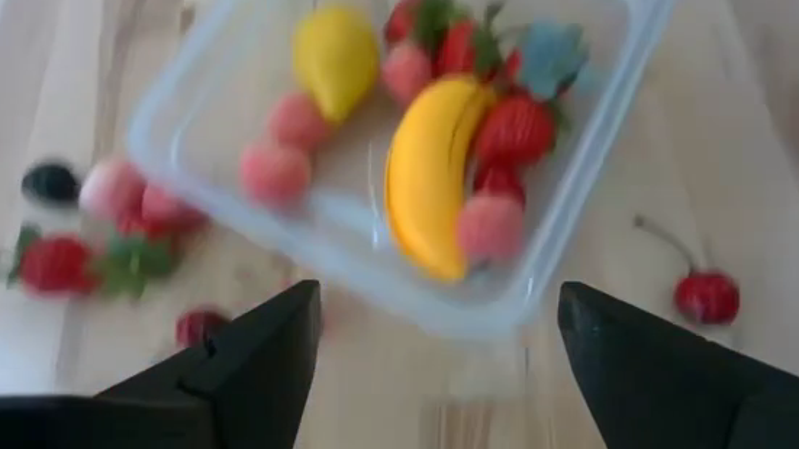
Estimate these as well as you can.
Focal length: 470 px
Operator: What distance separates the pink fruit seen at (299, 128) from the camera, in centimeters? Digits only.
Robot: 22.7
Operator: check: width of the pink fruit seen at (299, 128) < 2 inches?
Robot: yes
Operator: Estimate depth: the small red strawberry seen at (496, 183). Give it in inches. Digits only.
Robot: 7.9
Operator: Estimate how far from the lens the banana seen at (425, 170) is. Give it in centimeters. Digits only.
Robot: 19.8
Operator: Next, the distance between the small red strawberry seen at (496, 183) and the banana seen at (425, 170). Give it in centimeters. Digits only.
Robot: 3.1
